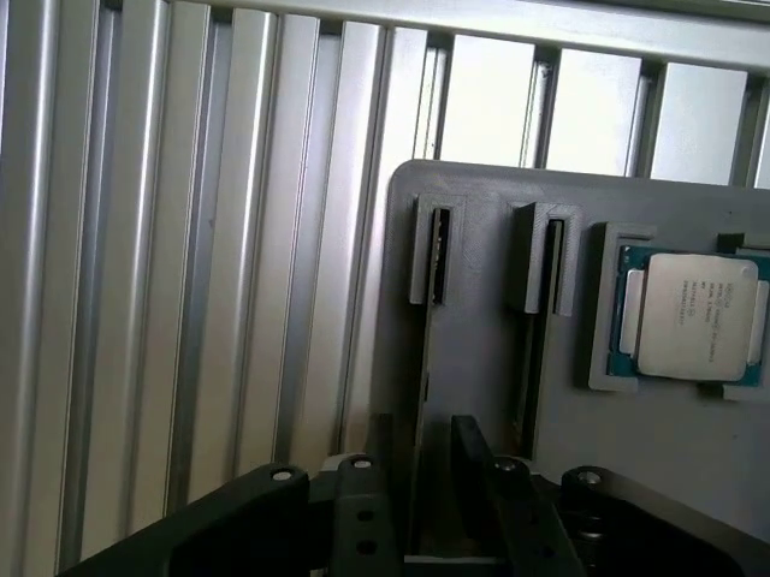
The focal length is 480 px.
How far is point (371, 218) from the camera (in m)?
0.176
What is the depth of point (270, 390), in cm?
18.1
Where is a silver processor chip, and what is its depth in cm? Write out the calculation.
Position in the image: (699, 303)
Opposite edges: (689, 378), (703, 256)
Apparent span = √((703 − 689)² + (378 − 256)²) = 123 px
Real span ≈ 4.2 cm
Distance from the camera = focal length × real span ÷ apparent span = 480 × 4.2 ÷ 123 = 16.4 cm
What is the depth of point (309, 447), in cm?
18.2
